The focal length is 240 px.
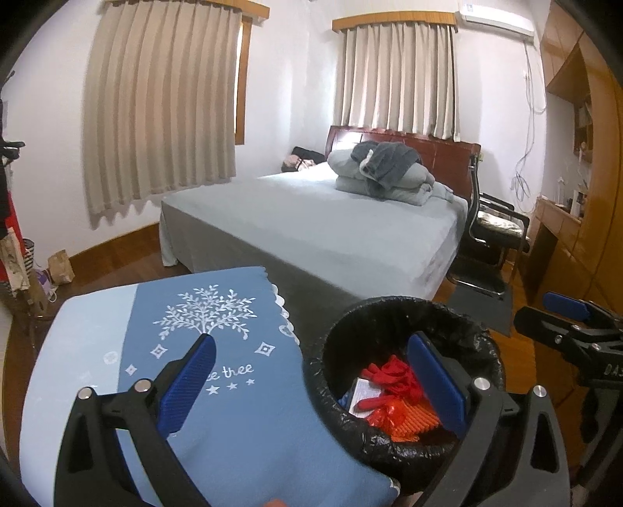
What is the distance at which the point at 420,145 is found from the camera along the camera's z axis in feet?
6.61

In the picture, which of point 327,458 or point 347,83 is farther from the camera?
point 347,83

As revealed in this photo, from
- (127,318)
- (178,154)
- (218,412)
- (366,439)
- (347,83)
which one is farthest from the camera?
(347,83)

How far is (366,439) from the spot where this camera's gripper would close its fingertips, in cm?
19.0

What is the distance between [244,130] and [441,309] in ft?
8.59

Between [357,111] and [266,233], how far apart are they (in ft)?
7.37

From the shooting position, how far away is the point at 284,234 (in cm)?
89.6

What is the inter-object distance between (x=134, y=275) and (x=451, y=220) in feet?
7.39

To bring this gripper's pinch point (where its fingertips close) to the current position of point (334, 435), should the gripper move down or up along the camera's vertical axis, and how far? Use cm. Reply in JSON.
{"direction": "down", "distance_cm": 17.3}

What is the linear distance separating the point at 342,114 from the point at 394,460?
2995 mm

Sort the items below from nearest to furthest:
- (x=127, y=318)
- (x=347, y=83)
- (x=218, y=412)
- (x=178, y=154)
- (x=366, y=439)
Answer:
(x=366, y=439) → (x=218, y=412) → (x=127, y=318) → (x=178, y=154) → (x=347, y=83)

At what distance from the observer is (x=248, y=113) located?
2215mm

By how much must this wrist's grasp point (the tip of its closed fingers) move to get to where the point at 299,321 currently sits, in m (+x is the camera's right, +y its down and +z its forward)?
(-0.041, 0.163, 0.698)

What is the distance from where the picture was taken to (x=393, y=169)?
1359mm

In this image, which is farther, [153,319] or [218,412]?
[153,319]

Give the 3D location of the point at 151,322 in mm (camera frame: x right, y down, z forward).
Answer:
(-311, 111, 381)

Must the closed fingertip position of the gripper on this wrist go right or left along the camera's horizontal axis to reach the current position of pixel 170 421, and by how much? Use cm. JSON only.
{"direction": "left", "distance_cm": 5.1}

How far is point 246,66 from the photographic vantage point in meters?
1.86

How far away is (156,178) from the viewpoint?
168.2 centimetres

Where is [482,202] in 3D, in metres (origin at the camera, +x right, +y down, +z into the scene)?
(1.073, -0.394, 1.178)

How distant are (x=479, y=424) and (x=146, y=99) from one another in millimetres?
2368

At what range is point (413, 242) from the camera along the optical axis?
0.88 metres

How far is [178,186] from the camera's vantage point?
1877 mm

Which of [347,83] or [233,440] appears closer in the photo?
[233,440]

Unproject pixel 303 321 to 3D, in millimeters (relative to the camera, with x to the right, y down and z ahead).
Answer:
(-25, 194, 813)

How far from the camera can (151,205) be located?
5.835 feet

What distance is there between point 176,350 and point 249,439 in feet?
0.64
